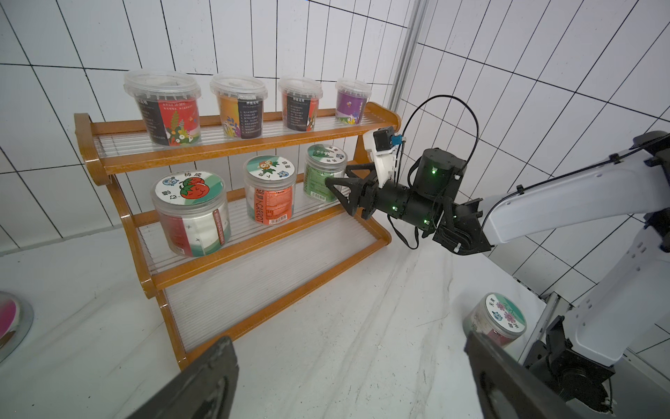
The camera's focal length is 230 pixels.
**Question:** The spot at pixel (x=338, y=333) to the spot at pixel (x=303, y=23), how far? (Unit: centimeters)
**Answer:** around 65cm

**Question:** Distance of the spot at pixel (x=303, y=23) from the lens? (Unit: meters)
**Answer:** around 0.56m

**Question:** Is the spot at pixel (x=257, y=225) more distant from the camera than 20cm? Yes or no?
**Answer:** yes

